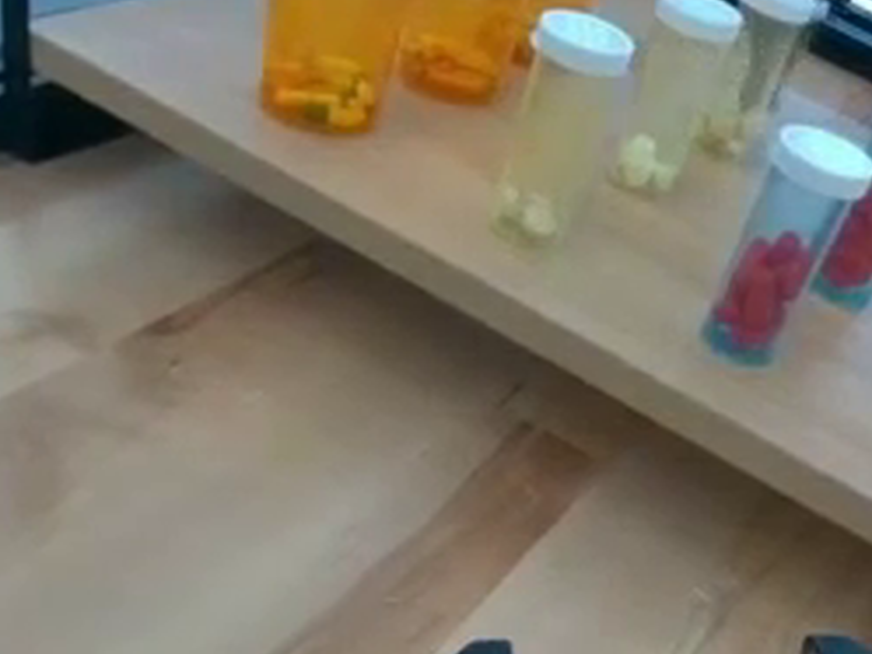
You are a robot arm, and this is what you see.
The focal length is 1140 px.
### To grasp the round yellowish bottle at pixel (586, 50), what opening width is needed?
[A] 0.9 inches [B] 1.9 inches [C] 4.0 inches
A

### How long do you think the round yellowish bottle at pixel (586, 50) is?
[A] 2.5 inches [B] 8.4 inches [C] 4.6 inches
A

